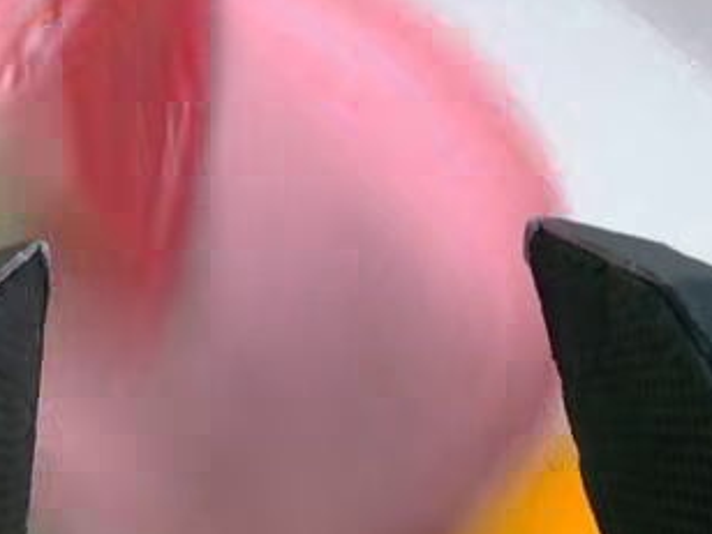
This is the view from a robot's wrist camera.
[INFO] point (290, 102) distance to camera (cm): 27.1
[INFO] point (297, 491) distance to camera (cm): 20.6
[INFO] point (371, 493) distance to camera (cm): 21.1
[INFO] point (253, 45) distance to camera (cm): 27.5
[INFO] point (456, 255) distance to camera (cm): 26.1
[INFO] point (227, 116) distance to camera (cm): 25.7
